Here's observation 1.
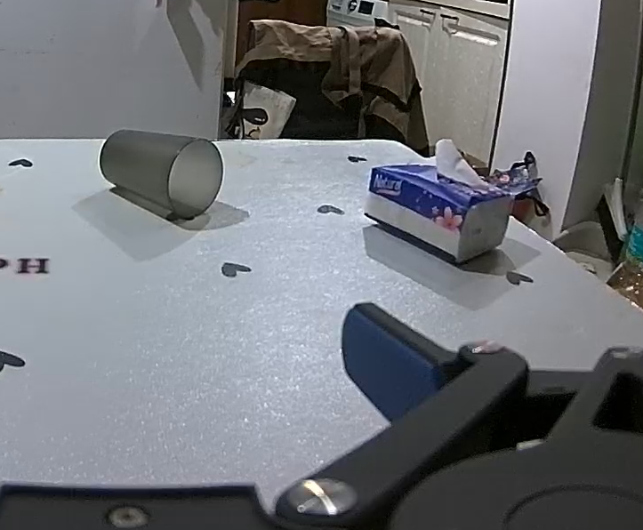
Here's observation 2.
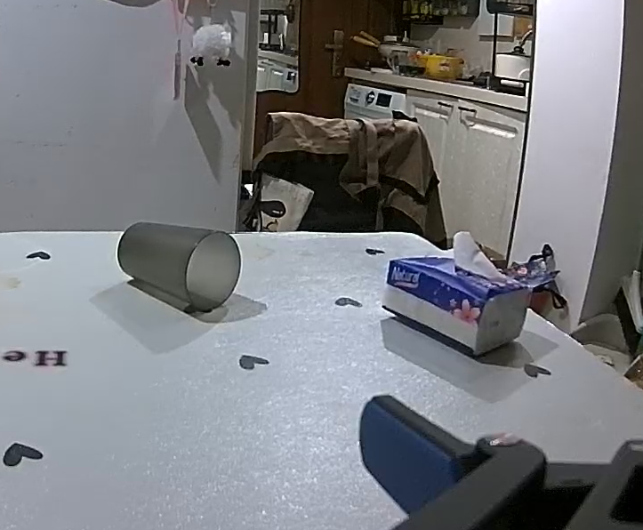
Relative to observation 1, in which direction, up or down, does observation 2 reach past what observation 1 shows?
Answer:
up
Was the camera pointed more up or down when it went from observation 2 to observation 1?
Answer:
down
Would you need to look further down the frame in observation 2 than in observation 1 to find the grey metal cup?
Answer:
yes
